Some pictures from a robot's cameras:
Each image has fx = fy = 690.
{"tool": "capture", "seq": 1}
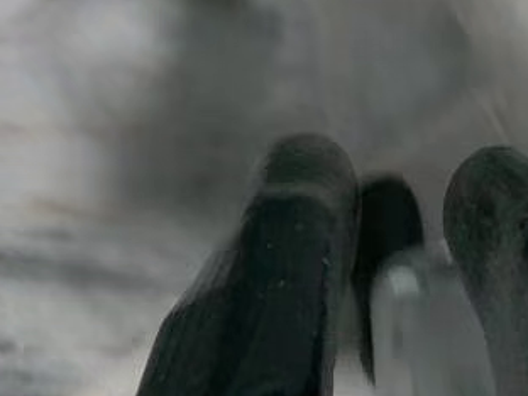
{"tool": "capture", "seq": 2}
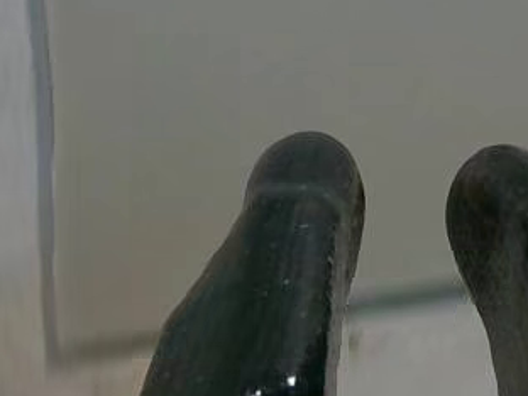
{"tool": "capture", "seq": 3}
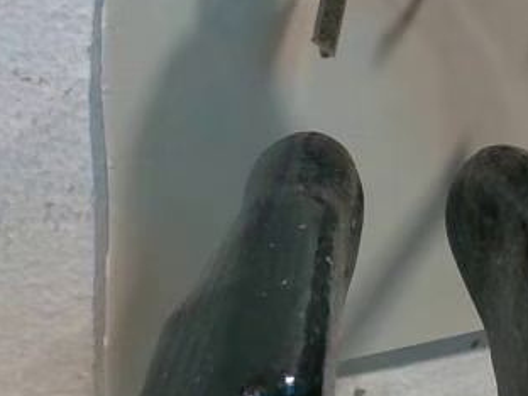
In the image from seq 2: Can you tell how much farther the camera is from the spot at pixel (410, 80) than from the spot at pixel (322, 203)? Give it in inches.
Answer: About 5.6 inches.
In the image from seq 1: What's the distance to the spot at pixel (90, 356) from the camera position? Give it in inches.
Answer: About 26.2 inches.
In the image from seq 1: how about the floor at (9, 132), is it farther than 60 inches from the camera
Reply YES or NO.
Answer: NO.
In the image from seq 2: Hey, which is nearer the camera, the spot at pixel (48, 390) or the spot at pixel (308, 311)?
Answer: The spot at pixel (308, 311).
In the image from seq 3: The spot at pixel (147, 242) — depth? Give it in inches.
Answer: About 8.6 inches.
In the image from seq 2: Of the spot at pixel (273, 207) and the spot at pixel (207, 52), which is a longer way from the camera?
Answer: The spot at pixel (207, 52).
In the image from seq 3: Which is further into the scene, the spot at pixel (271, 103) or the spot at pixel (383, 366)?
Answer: The spot at pixel (383, 366).
